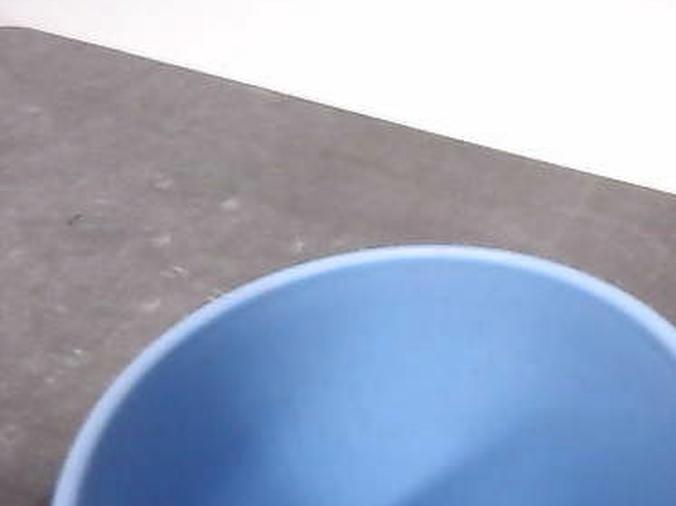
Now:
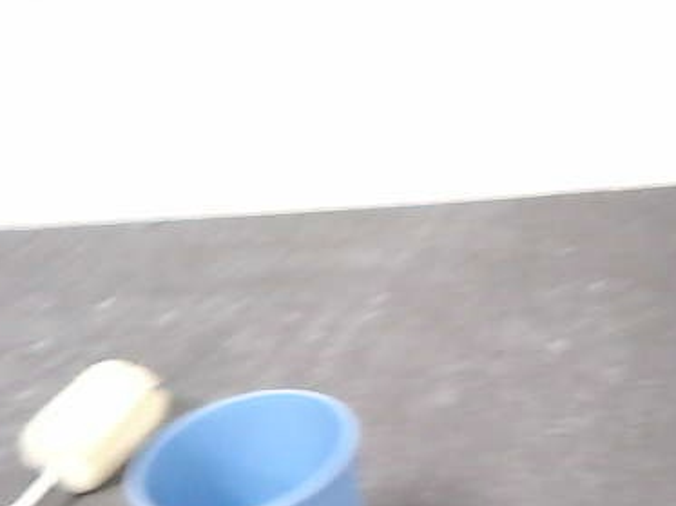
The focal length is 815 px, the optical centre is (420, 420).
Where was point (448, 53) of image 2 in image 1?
[666, 33]
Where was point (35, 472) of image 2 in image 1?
hidden
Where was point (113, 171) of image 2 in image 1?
[252, 31]
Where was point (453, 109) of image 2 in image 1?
[647, 91]
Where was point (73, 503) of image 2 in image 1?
hidden
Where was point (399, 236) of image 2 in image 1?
[548, 212]
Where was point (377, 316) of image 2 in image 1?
hidden
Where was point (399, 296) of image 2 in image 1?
hidden
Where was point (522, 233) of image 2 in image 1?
out of view
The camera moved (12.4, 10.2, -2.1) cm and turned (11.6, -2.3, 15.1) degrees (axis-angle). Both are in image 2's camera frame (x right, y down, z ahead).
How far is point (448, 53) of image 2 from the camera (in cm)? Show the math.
Same point in image 1: (666, 33)
Lens distortion: small
Corrected for the turn = (666, 33) rotated by (-11.6, 2.3, -15.1) degrees = (600, 166)
Parallax in x = 600 - 448 = 152 px
Pixels from centre = 600 - 420 = 180 px
Depth = (focal length * move right - pixels from centre * move ahead) / parallax = (815 * 12.4 - 180 * (-2.1)) / 152 = (10106 - (-378)) / 152 = 10484 / 152 = 69.0 cm
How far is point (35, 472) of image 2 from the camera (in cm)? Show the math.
Same point in image 1: hidden, so can't triangulate
Estimated depth ~ 50.7 cm
